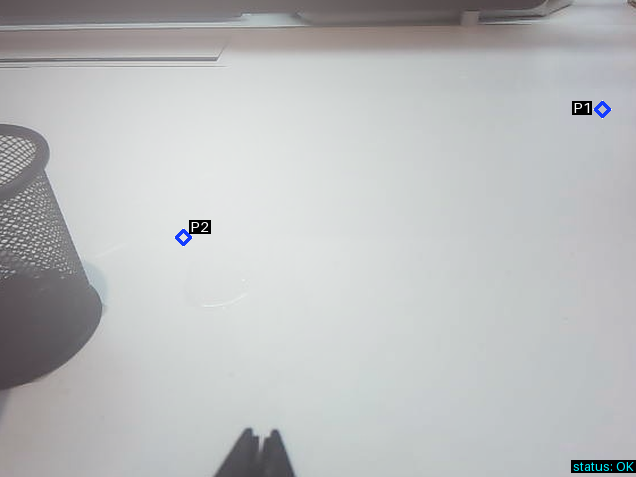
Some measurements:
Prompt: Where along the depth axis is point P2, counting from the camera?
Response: About 343 millimeters from the camera.

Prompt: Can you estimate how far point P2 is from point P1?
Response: It comes to 405 millimeters.

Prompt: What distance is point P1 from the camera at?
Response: Roughly 494 millimeters.

